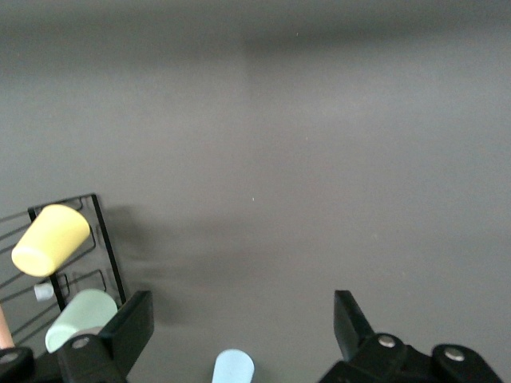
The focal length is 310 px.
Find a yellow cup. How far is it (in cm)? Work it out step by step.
Pixel: (59, 229)
Edge pixels: (29, 226), (68, 256)
Size in pixels = sqrt((68 - 29)**2 + (256 - 226)**2) = 49 px
Physical size ~ 7.0 cm
Depth = focal length * physical size / size in pixels = 310 * 7.0 / 49 = 44.3 cm
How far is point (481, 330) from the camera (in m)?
0.539
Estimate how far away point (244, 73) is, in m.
0.495
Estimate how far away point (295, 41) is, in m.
0.480
